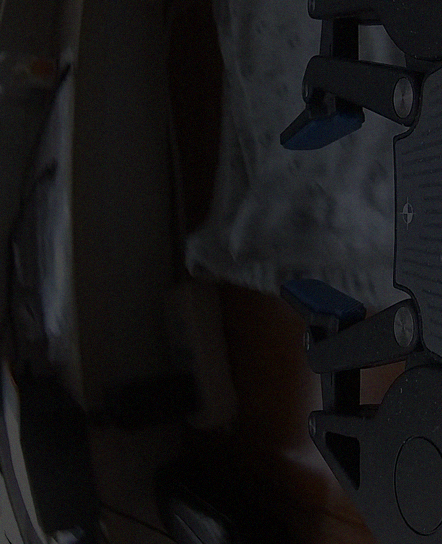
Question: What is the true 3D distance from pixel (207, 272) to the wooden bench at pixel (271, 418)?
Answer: about 13.0 cm

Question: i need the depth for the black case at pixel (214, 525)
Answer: about 26.5 cm

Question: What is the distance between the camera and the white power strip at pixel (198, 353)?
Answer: about 32.2 cm

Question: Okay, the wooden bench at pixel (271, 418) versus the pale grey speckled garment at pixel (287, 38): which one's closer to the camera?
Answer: the pale grey speckled garment

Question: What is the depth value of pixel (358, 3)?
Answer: about 6.2 cm

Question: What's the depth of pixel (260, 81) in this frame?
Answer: about 25.8 cm

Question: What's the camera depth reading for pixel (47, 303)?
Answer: about 33.2 cm

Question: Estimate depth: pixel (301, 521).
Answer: about 26.7 cm

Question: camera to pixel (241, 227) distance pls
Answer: about 25.9 cm

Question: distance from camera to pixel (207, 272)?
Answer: about 27.7 cm

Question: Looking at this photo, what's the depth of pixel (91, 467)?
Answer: about 30.4 cm

